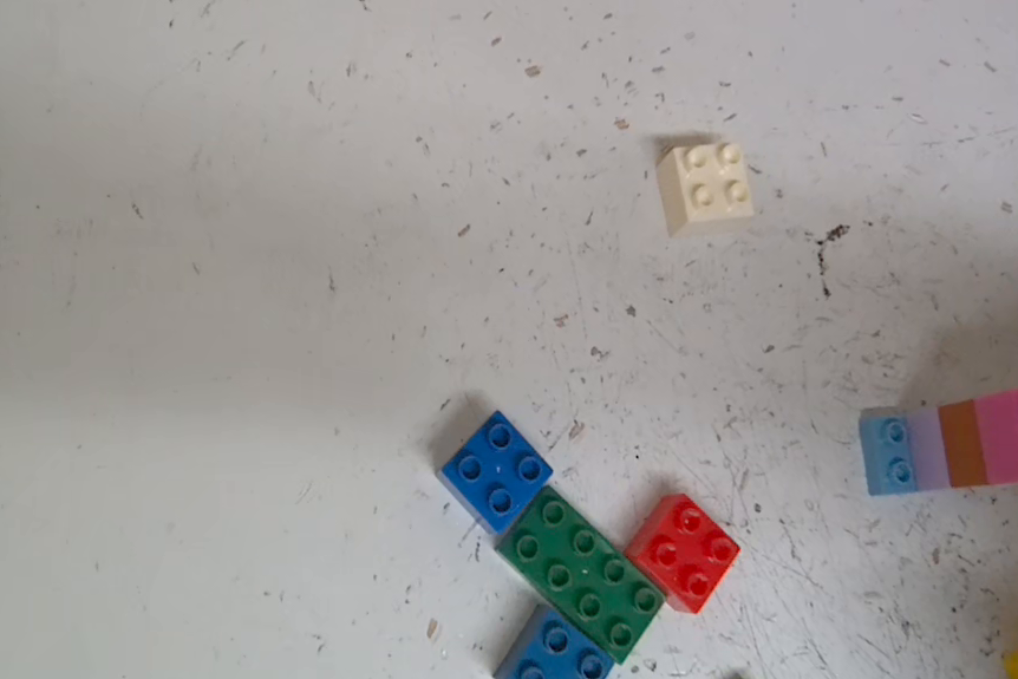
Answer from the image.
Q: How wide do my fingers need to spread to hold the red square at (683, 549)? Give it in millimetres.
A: I'd say 36 millimeters.
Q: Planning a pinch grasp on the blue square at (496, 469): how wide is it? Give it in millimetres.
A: I'd put it at 32 millimeters.
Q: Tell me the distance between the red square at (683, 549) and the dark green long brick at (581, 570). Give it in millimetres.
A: ~40 millimeters
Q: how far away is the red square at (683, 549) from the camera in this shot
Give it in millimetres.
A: That's 305 millimeters.
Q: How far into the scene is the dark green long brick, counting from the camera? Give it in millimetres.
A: Looks like 304 millimeters.
